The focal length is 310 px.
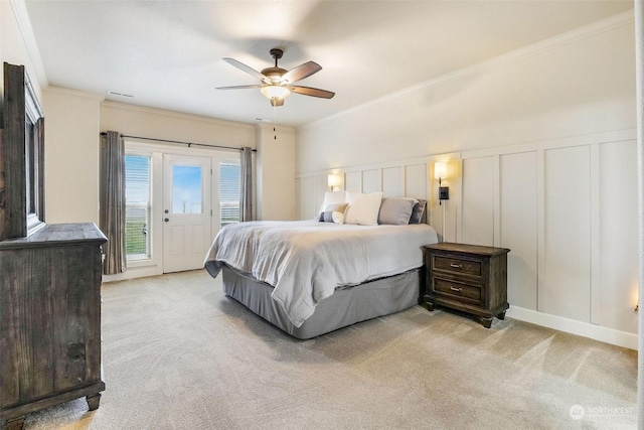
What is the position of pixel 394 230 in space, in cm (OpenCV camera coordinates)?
(81, 17, 339)

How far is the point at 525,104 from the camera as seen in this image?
3109mm

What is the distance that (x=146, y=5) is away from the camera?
2426mm

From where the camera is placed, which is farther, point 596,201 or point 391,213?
point 391,213

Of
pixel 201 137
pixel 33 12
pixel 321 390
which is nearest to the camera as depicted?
pixel 321 390

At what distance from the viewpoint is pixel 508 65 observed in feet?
10.5

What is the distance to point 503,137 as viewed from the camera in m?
3.28

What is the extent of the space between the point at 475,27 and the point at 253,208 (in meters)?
4.70

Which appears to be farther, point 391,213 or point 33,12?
point 391,213

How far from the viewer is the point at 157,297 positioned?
3922 millimetres

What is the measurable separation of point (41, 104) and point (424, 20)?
4732 mm

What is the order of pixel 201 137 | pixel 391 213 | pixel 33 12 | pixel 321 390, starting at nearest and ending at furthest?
pixel 321 390 < pixel 33 12 < pixel 391 213 < pixel 201 137

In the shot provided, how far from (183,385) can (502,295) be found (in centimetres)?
299

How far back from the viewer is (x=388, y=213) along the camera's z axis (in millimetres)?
3879

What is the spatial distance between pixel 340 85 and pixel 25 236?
3.51 metres

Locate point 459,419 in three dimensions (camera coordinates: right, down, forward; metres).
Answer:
(0.75, 1.12, 1.68)

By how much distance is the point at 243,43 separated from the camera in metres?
2.99

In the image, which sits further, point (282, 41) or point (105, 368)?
point (282, 41)

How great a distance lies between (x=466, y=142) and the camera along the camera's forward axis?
360 centimetres

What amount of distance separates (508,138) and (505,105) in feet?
1.18

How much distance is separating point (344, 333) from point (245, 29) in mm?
2896

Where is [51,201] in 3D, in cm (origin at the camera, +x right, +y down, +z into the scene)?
(-367, -18, 415)

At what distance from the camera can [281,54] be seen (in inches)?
123
